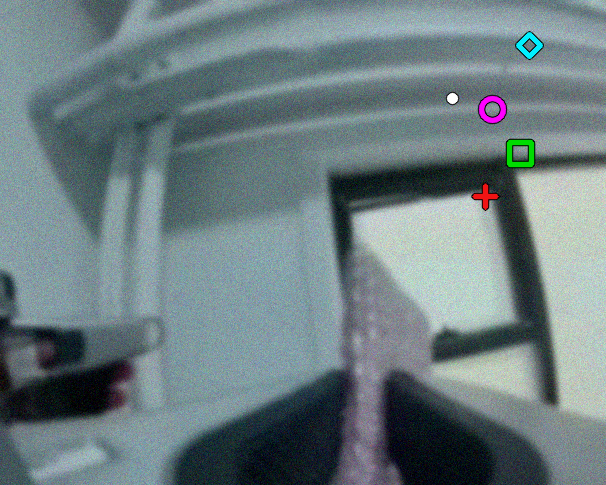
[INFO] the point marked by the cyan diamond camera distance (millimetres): 677
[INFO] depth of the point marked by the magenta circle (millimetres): 996
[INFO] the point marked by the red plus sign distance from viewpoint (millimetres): 1250
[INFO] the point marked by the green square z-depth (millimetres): 1139
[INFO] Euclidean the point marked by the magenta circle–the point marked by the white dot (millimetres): 202
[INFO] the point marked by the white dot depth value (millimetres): 1051
